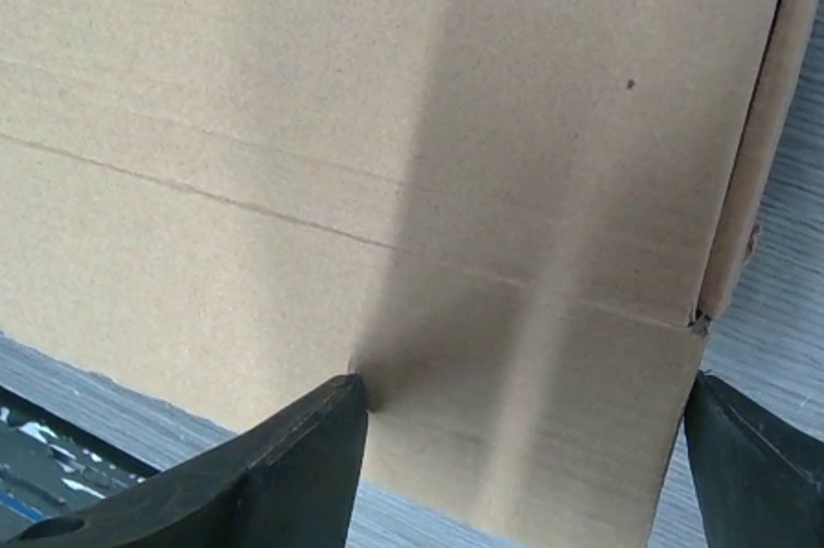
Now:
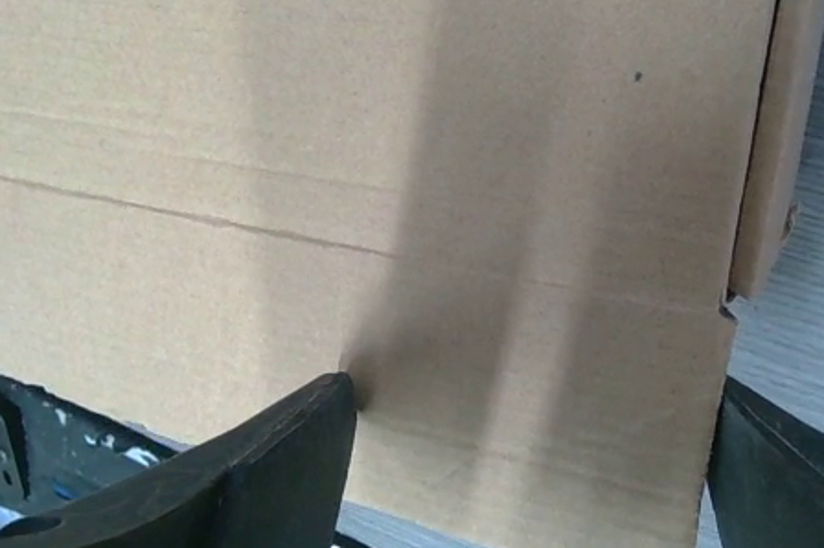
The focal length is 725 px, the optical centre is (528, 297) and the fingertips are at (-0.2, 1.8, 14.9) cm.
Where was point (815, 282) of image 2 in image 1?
[767, 273]
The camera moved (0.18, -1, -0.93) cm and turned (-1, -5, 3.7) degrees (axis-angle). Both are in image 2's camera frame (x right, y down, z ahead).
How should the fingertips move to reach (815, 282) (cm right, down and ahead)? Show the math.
Same point in image 1: (767, 273)
Lens distortion: small
With the camera's turn undone = (767, 273) rotated by (1, 5, -3.7) degrees = (837, 241)
Disparity in y = 241 - 282 = -41 px
Pixels from centre = 241 - 297 = -56 px
Depth = (focal length * move down - pixels from centre * move ahead) / disparity = (725 * (-1) - (-56) * (-0.93)) / (-41) = (-725 - 52.08) / (-41) = -777.08 / (-41) = 19.0 cm
Right of the camera = (x - centre x) * depth / focal length = (815 - 528) * 19.0 / 725 = 7.5 cm
Down from the camera = (y - centre y) * depth / focal length = (282 - 297) * 19.0 / 725 = -0.4 cm
Offset = (right, down, depth) - fingertips = (7.5, -0.4, 19.0) - (-0.2, 1.8, 14.9) = (7.7, -2.2, 4.1) cm
Between the fingers? no
